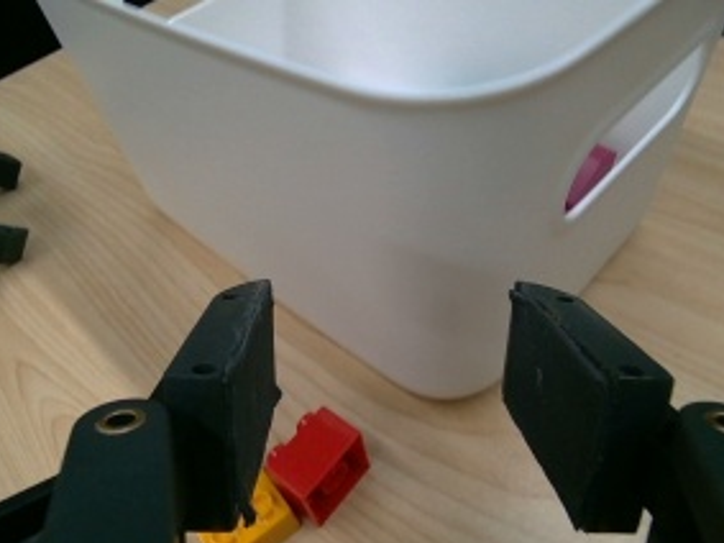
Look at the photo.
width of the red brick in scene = 1.3 inches.
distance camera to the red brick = 7.6 inches.
